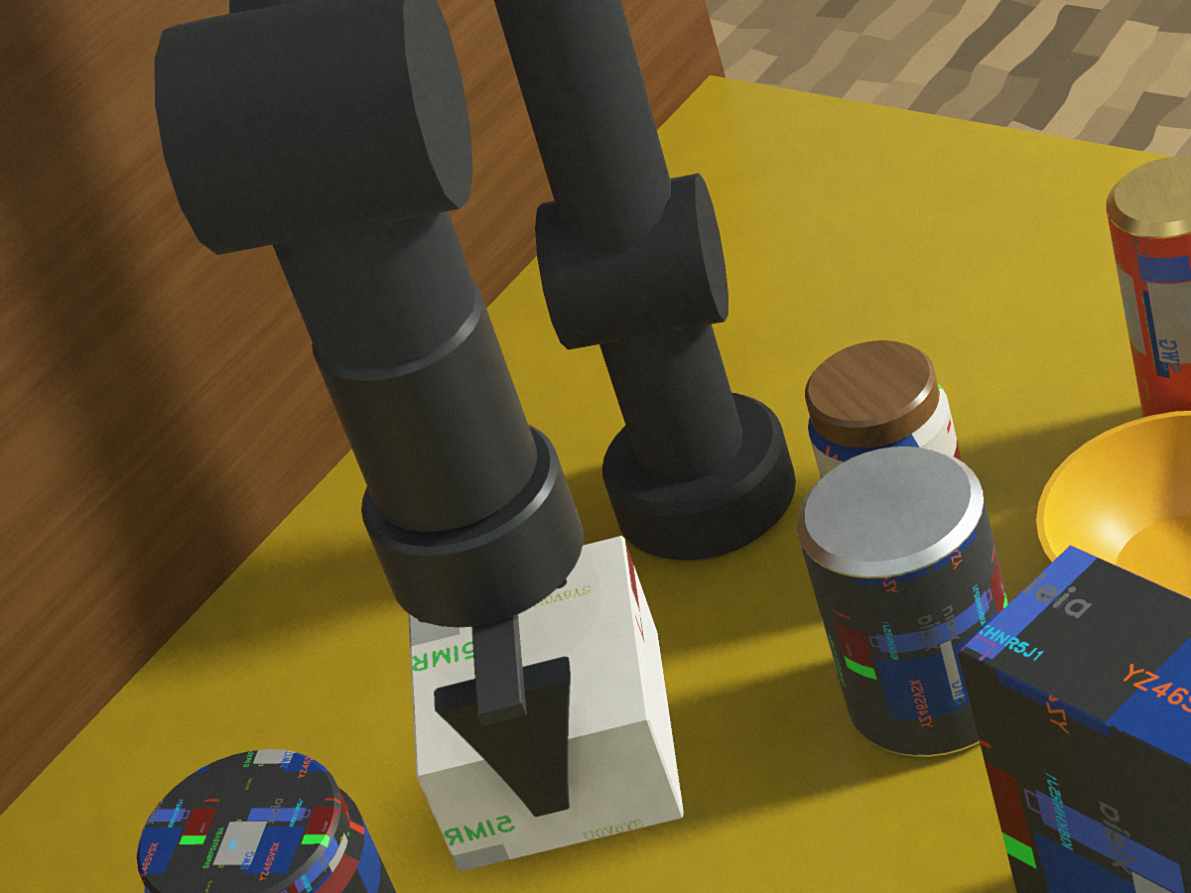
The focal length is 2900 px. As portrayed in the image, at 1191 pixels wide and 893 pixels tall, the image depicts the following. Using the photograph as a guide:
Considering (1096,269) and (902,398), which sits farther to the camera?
(1096,269)

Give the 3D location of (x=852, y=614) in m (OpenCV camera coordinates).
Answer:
(0.100, 0.066, 1.130)

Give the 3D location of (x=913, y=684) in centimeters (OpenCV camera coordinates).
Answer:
(12.6, 9.4, 114.5)

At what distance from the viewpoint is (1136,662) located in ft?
3.175

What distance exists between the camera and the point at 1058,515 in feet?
4.007

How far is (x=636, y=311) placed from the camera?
1.220 metres

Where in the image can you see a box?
(601, 719)

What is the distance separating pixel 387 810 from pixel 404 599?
37.3cm

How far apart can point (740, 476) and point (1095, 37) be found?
65.64 inches

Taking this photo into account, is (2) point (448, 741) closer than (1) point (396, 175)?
No

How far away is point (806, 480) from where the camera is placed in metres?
1.325

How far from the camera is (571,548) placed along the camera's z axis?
875 millimetres

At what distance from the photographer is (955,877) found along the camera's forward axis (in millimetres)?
1126

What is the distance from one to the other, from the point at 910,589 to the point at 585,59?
25.0 cm

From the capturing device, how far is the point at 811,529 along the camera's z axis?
3.715 feet

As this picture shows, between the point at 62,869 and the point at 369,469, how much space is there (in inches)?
18.68

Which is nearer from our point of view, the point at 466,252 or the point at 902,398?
the point at 902,398

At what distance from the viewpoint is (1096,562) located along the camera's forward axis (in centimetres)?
100.9
